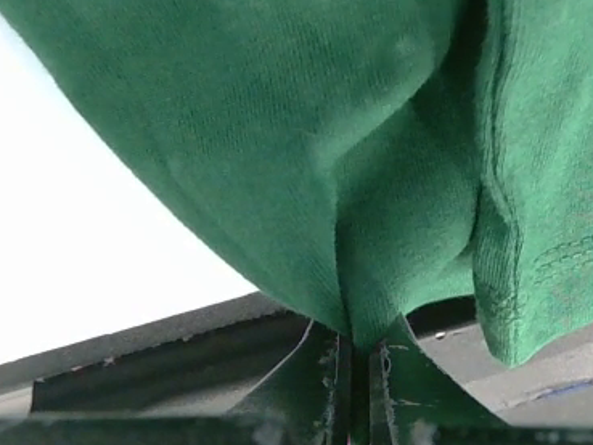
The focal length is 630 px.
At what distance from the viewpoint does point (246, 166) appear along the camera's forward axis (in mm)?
103

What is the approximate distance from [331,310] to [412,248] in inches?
0.77

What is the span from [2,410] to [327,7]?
0.598 feet

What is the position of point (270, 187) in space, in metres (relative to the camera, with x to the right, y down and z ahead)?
(-0.004, -0.006, 0.105)

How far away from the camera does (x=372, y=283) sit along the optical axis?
0.394 ft

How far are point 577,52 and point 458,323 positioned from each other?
0.105 m

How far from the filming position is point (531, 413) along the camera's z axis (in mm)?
229

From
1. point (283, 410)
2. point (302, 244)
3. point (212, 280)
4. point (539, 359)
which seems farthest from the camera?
point (539, 359)

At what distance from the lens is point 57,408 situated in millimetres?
205

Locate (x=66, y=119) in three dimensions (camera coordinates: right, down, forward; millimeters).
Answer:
(-38, -17, 110)

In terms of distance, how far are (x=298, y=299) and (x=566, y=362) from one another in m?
0.126

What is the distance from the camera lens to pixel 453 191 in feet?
0.373

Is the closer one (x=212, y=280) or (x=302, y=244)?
(x=302, y=244)

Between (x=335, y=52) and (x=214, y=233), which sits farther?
(x=214, y=233)

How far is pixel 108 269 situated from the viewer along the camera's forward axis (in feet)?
0.467

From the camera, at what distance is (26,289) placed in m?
0.144

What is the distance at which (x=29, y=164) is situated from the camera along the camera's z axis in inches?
4.60

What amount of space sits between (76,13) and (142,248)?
0.196ft

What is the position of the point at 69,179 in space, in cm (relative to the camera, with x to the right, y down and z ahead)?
(-4.1, -0.8, 12.1)

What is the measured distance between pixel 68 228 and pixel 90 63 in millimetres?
47

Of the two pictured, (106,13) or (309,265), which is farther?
(309,265)

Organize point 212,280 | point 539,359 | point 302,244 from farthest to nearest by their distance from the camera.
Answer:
point 539,359 > point 212,280 > point 302,244

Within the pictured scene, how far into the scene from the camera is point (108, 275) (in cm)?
14.4
